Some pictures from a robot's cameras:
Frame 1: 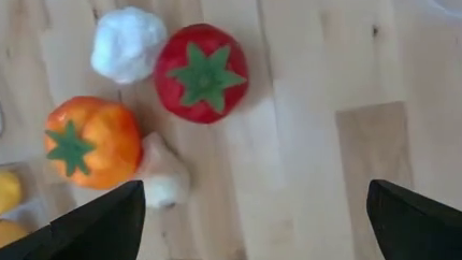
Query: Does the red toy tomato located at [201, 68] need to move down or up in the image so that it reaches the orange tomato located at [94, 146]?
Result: down
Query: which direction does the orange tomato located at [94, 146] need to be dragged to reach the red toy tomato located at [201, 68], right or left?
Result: right
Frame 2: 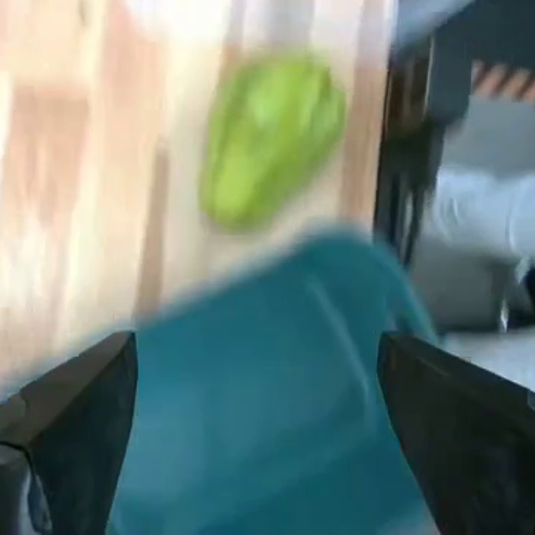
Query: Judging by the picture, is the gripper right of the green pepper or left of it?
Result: left
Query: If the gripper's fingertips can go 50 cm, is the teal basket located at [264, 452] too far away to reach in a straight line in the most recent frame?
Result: No.
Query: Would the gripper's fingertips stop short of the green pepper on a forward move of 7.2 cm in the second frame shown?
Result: Yes.
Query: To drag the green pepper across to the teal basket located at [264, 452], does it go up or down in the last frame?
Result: down
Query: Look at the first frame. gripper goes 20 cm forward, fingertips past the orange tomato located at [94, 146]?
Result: Yes.
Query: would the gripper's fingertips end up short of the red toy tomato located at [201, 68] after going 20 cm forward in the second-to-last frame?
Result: No.
